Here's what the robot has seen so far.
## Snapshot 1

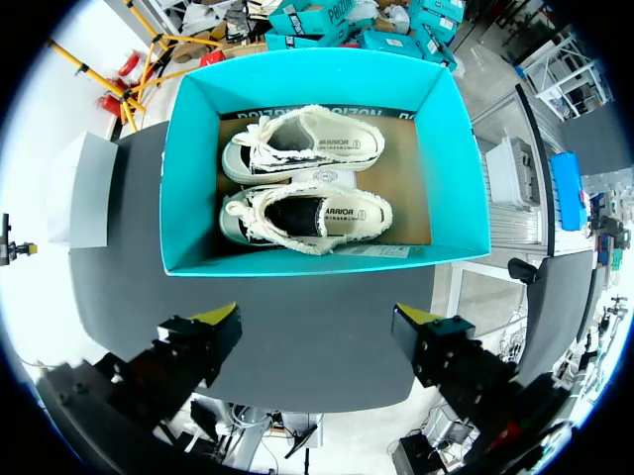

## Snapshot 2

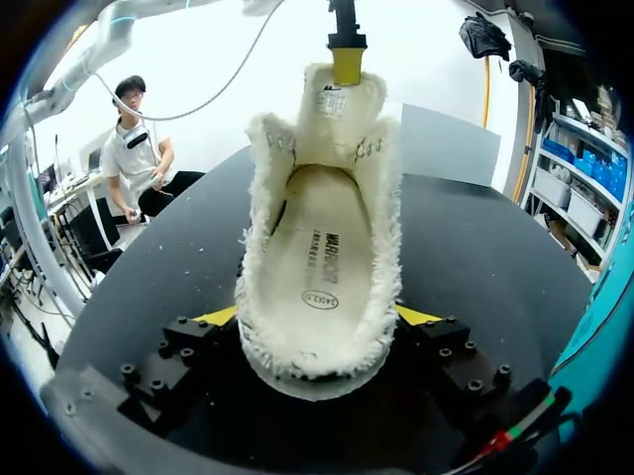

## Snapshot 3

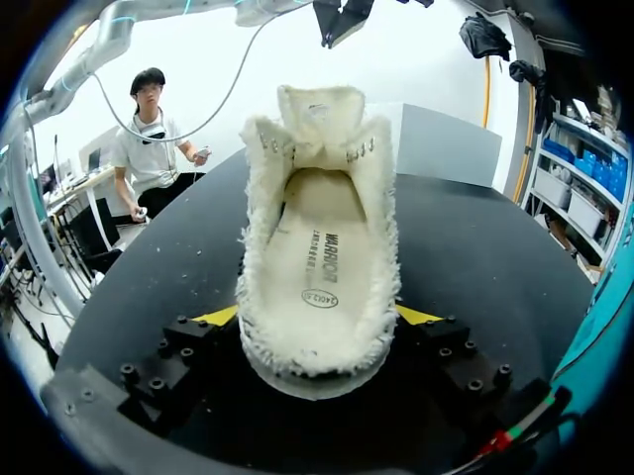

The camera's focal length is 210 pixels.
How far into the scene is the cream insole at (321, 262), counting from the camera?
12.2 centimetres

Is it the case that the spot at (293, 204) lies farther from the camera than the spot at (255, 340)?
yes

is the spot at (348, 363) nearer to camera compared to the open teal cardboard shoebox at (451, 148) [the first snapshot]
no

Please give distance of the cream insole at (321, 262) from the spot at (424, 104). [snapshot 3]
169.0 centimetres

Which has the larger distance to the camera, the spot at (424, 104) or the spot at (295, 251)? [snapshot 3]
the spot at (424, 104)

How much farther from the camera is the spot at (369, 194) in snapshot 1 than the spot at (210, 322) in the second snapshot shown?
21.6 centimetres

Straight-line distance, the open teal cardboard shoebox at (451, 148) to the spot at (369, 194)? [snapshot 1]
15.0 centimetres

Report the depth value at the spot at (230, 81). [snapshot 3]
98.6 centimetres

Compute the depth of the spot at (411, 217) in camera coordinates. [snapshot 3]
22.6 centimetres

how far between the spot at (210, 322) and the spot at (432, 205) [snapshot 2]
28.5 centimetres

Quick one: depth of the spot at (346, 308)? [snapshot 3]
9.4 centimetres

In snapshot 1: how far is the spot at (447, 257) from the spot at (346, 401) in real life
38.9 centimetres

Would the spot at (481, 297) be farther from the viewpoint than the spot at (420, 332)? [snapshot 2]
yes

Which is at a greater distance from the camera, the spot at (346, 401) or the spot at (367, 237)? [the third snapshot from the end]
the spot at (346, 401)

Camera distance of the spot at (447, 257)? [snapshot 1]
20.1 centimetres

